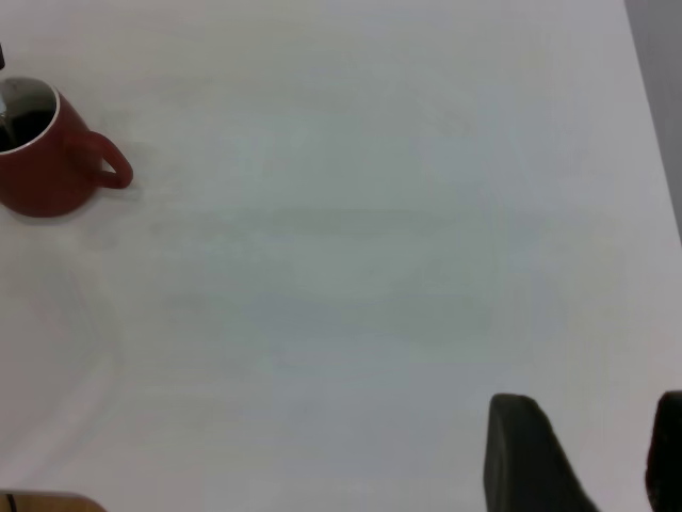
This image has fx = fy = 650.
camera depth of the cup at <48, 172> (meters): 0.515
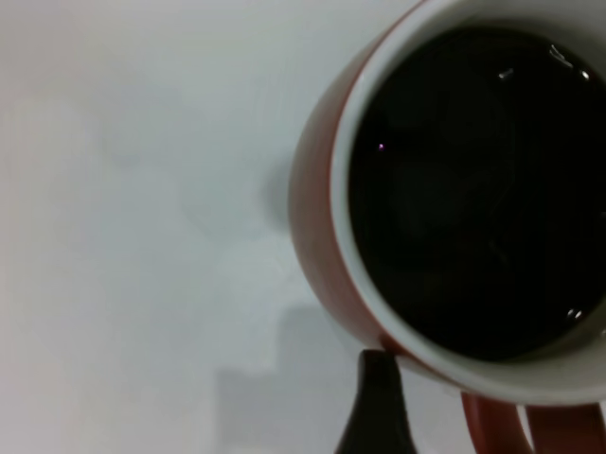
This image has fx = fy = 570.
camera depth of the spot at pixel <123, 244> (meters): 0.204
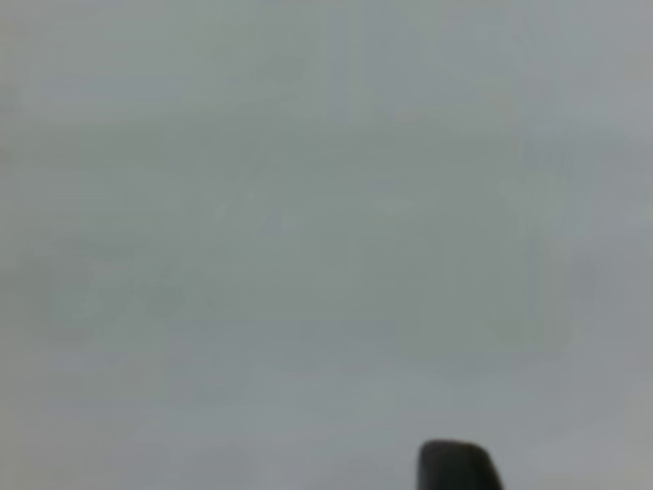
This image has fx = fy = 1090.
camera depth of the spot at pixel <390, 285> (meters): 0.524
